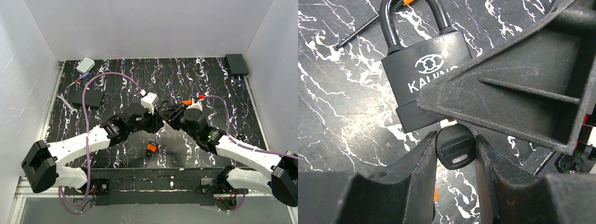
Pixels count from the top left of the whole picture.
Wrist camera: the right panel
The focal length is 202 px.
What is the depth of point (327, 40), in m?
0.273
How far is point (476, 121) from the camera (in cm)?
10.3
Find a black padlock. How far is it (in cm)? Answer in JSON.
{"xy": [416, 77], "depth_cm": 11.8}
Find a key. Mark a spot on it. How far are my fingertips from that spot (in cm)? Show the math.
Where the fingertips would meet: at (455, 138), depth ≈ 14.9 cm
Key: at (455, 146), depth ≈ 12.4 cm
Forward = object depth − fingertip depth = 12.4 − 14.9 = -2.5 cm
Right of the fingertips ≈ 0.0 cm
Down from the fingertips ≈ 0.2 cm
Total distance = √(forward² + right² + down²) = √((-2.5)² + 0.0² + 0.2²) = 2.5 cm
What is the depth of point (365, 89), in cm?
28.0
